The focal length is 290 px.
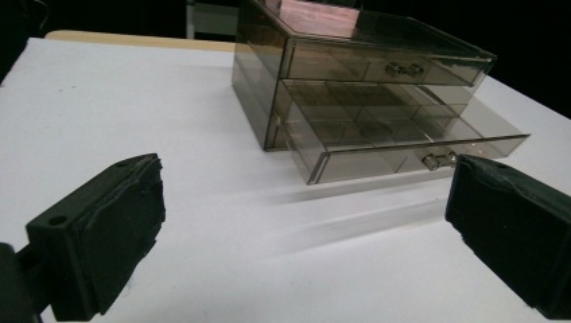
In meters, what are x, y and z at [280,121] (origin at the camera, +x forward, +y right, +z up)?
(0.238, -0.004, 0.032)

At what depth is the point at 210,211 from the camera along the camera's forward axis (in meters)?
0.205

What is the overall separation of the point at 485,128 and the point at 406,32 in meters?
0.133

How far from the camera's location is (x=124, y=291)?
6.09 inches

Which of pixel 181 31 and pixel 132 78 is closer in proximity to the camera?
pixel 132 78

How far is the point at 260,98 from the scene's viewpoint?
0.264 meters

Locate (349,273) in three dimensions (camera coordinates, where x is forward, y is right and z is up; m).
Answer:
(0.190, 0.041, -0.073)

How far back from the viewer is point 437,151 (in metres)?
0.226

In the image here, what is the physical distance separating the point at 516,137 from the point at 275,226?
0.233 meters

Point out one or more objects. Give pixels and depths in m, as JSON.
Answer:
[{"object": "box", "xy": [317, 74], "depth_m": 0.235}]

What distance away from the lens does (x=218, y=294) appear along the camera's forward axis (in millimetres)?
163

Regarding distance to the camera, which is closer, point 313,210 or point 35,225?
point 35,225

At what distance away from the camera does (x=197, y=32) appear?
1.501 metres

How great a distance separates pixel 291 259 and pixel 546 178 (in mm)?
337

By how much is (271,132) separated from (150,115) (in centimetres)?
12.0

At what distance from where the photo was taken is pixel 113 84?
307 mm

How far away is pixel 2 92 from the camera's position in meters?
0.260

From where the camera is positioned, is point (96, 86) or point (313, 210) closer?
point (313, 210)
